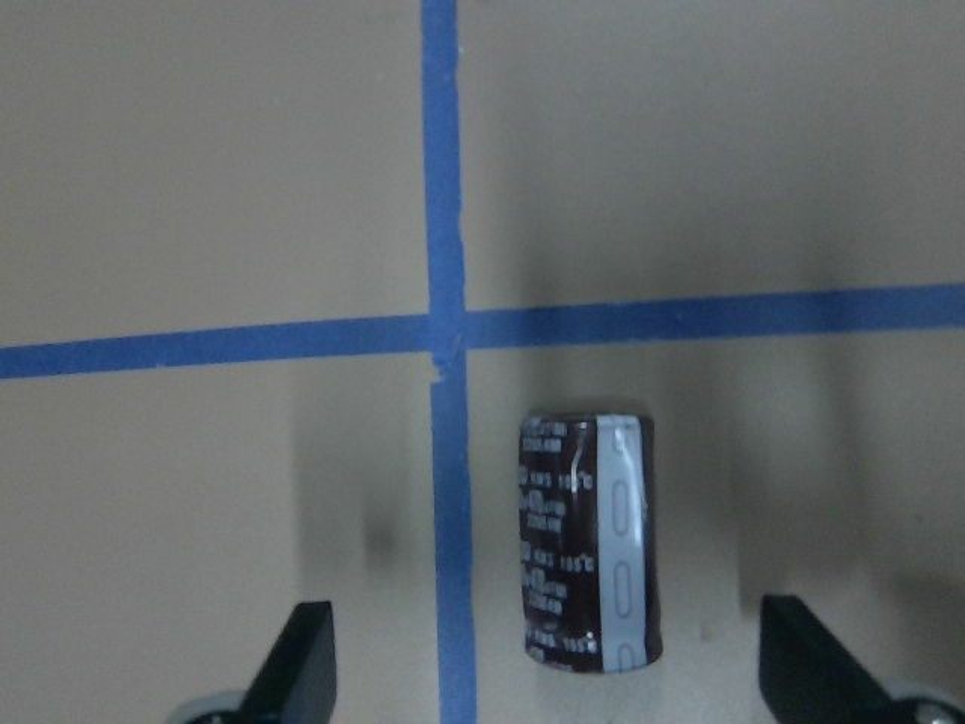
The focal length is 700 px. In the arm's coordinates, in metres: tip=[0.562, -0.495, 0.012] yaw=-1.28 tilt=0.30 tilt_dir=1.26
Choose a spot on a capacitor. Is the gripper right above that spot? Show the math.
Capacitor: pixel (590, 542)
Where the gripper would land: (540, 615)
Gap right in the picture: about 0.013 m
Gap up in the picture: about 0.020 m
Picture right, in the arm's axes = (cos(yaw), sin(yaw)) = (cos(-1.28), sin(-1.28)) = (0.287, -0.958)
Picture up, in the arm's axes = (-sin(yaw), cos(yaw)) = (0.958, 0.287)
Move = gap right * picture right + gap up * picture up = 0.013 * (0.287, -0.958) + 0.020 * (0.958, 0.287) = (0.023, -0.007) m
New position = tip + move = (0.562, -0.495) + (0.023, -0.007) = (0.585, -0.502) m
Distance to move = sqrt(0.023^2 + (-0.007)^2) = 0.024 m
Lined up (within 0.02 m)? 0.024 >= 0.02, so no
